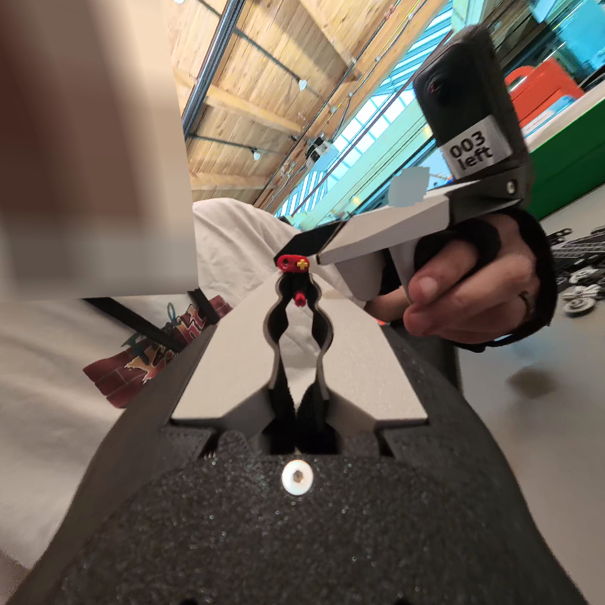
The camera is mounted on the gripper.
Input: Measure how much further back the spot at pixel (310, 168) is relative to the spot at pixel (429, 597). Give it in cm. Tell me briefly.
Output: Approximately 488.5 centimeters.
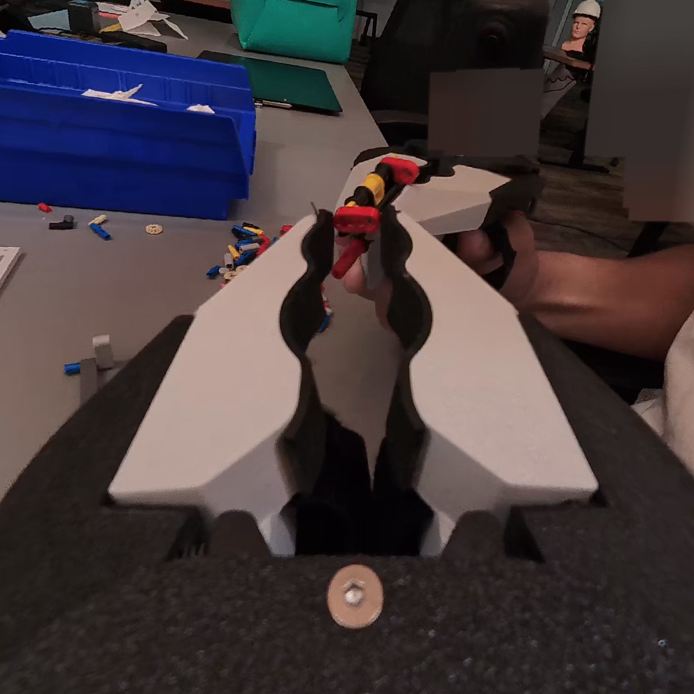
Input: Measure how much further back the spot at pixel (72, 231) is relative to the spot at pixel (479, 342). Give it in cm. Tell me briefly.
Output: Approximately 29.0 centimeters.
